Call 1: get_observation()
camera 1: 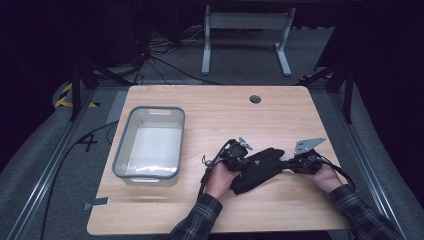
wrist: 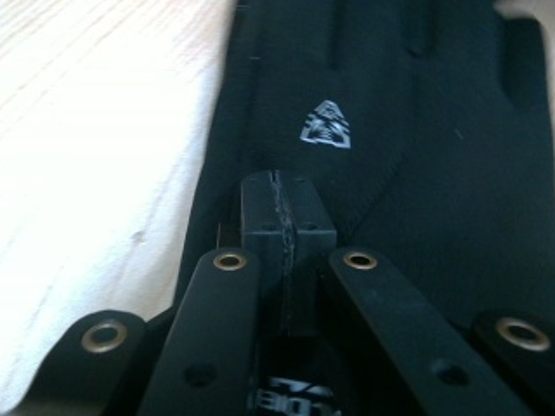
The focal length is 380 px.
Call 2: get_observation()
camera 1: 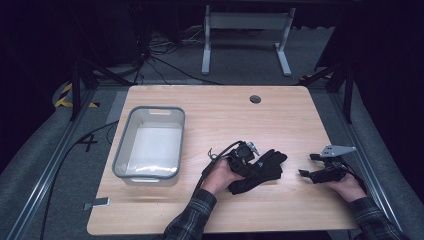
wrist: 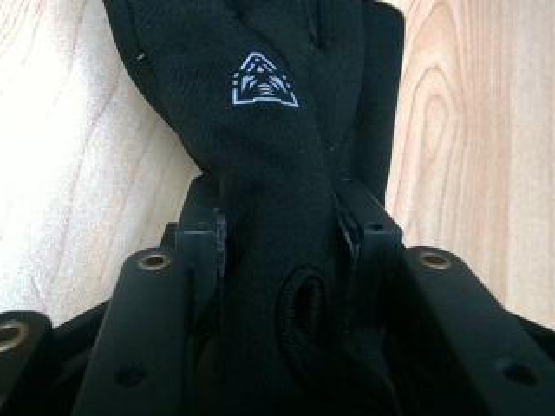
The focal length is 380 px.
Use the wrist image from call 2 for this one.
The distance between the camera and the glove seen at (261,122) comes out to nine centimetres.
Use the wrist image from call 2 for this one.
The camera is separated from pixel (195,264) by eight centimetres.
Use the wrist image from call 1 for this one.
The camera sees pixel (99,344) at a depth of six centimetres.
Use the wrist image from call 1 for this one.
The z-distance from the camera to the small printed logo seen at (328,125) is twelve centimetres.
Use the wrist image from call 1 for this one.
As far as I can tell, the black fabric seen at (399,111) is fourteen centimetres from the camera.
